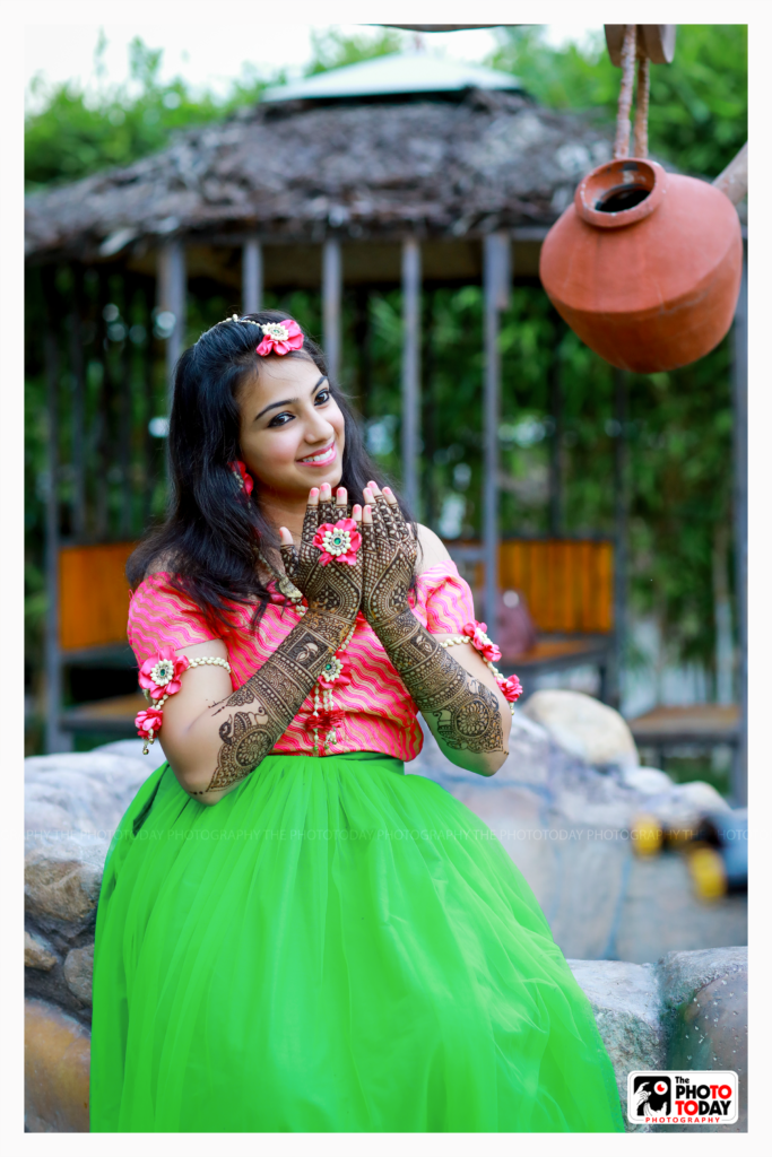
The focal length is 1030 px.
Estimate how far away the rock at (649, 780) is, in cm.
323.6
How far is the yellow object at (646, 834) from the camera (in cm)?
311.9
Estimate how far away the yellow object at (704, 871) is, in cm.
313.5
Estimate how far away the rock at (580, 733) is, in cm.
338.3
